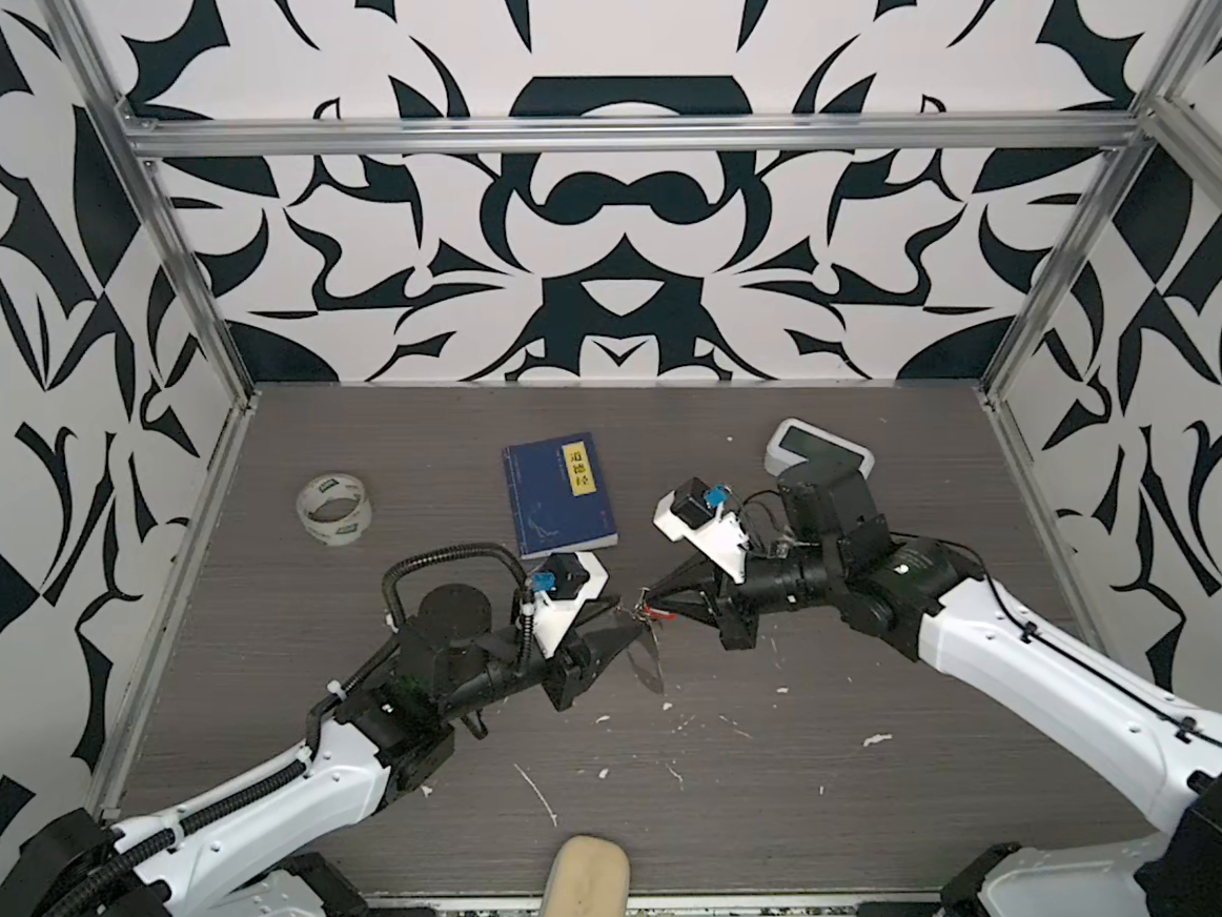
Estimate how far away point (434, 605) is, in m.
0.620
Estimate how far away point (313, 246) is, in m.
1.078
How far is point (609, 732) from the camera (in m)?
0.897
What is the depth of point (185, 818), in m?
0.466
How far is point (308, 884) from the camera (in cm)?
65.7
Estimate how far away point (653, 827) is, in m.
0.834
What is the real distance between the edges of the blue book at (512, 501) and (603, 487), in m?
0.126
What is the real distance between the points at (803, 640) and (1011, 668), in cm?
46.3
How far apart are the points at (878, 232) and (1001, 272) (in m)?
0.203
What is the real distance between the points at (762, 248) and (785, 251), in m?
0.032
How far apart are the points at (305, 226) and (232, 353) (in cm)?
26.2
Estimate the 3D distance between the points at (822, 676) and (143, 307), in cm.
97.0
